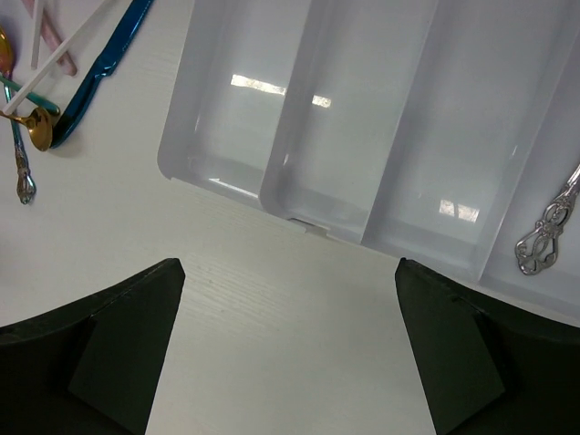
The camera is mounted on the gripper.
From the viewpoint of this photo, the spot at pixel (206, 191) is 31.9 cm away.
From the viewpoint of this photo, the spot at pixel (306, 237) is 30.1 cm away.
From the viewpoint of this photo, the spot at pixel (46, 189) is 37.8 cm away.
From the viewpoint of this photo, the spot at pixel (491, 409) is 7.9 cm away.
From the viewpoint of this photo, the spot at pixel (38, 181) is 38.0 cm away.
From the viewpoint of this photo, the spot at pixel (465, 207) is 26.1 cm away.
